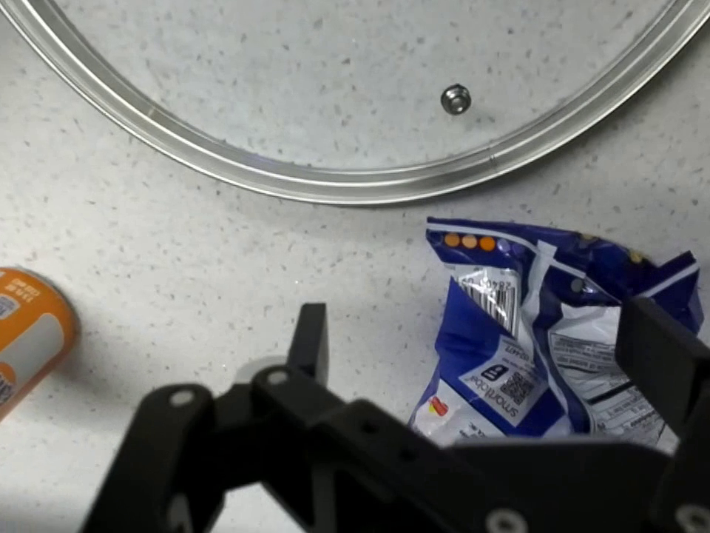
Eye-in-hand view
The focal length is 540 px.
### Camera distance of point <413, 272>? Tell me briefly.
In camera coordinates, point <413, 272> has a depth of 24.1 centimetres.

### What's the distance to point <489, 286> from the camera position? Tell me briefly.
Along the camera's viewing axis, point <489, 286> is 19.0 centimetres out.

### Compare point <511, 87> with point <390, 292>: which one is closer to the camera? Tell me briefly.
Comparing point <511, 87> with point <390, 292>, the nearer to the camera is point <511, 87>.

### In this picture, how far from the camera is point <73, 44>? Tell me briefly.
Looking through the camera, point <73, 44> is about 20.9 centimetres away.

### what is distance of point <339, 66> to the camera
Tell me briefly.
The distance from the camera to point <339, 66> is 20.3 centimetres.

